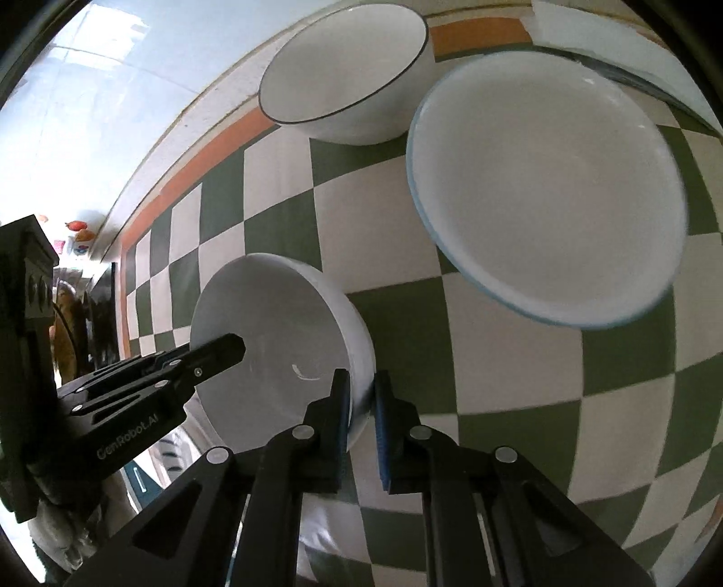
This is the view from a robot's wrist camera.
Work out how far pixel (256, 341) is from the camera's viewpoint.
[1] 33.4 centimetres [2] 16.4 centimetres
[2]
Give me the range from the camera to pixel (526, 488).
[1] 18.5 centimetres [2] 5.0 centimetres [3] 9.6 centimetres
[2]
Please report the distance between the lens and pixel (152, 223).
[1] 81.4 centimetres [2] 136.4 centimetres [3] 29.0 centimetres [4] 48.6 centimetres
[3]
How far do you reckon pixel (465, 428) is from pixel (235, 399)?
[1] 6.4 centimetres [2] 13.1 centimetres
[2]
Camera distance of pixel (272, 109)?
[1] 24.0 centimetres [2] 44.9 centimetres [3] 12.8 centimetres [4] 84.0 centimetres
[3]
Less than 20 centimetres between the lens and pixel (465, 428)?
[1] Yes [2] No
[1]
